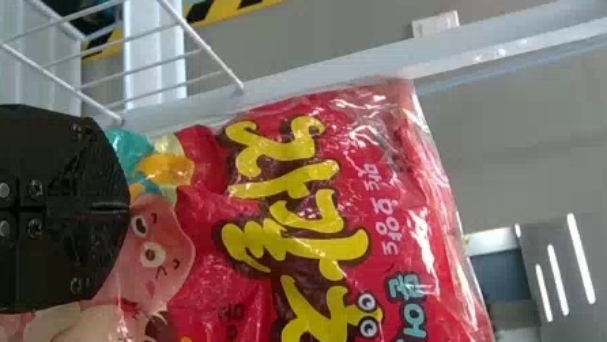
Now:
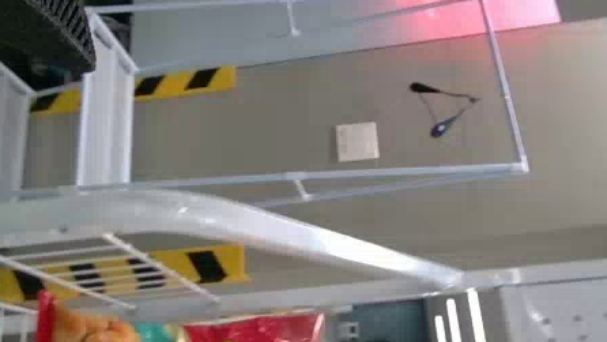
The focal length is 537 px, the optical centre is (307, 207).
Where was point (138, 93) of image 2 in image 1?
[188, 20]
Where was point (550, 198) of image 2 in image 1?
out of view
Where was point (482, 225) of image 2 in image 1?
[604, 111]
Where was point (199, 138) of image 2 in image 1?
[258, 58]
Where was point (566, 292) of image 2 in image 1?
out of view
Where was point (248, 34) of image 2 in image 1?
out of view
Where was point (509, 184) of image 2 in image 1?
out of view
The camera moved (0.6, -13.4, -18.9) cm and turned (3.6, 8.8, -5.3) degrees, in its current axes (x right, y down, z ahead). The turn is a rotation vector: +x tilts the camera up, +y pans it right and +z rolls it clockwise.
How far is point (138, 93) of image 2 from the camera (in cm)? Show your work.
Match in image 1: (188, 20)
Lens distortion: small
Corrected for the turn = (188, 20) rotated by (-3.6, -8.8, 5.3) degrees = (118, 35)
Disparity in y = 35 − 93 = -58 px
Pixels from centre = 35 − 207 = -172 px
Depth = (focal length × move down − pixels from centre × move ahead) ÷ disparity = (537 × (-13.4) − (-172) × (-18.9)) ÷ (-58) = (-7195.8 − 3250.8) ÷ (-58) = -10446.6 ÷ (-58) = 180.1 cm
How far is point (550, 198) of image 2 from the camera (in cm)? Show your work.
Match in image 1: out of view, so can't triangulate
Depth by eye ≈ 148.7 cm
